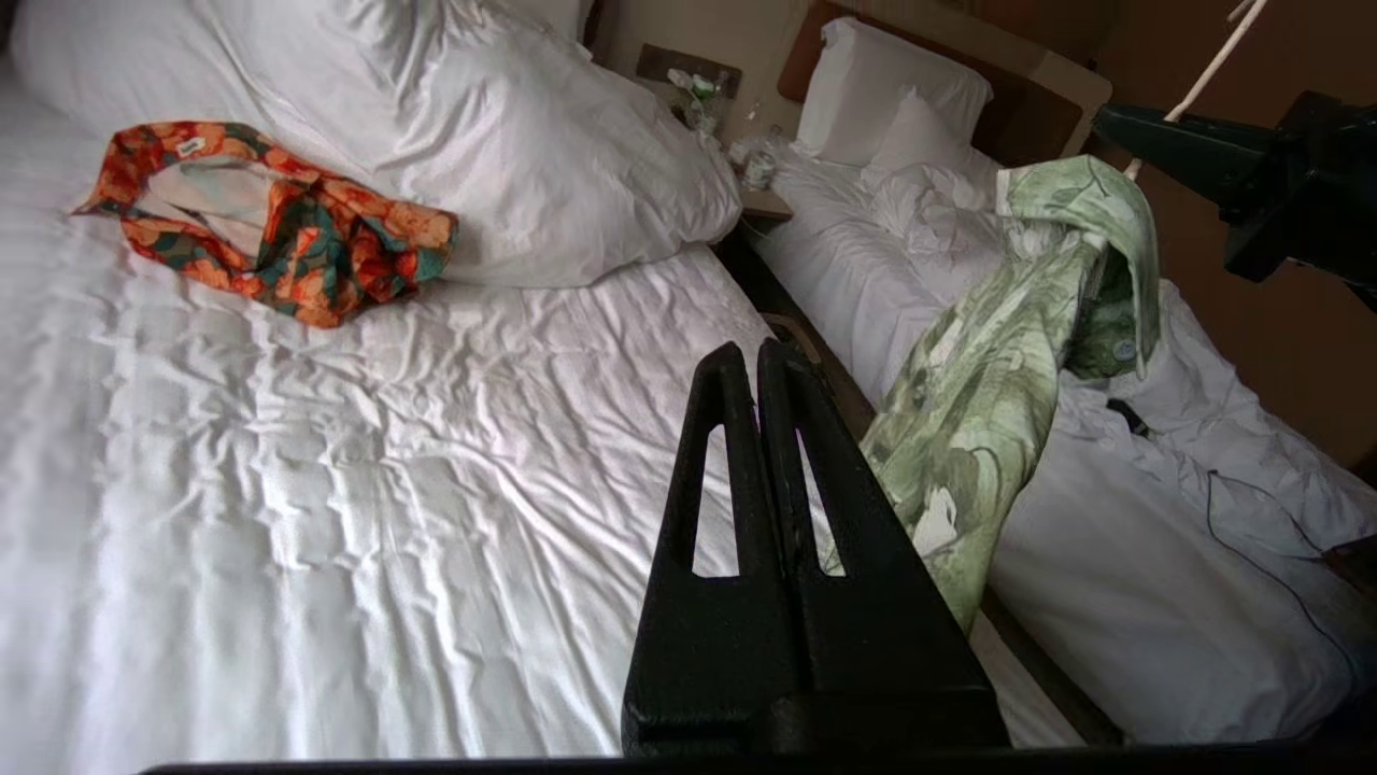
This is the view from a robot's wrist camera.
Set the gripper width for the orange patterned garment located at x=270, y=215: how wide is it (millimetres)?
about 203 mm
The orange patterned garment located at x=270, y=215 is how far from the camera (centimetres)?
about 85 cm
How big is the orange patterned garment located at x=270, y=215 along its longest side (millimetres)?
about 434 mm
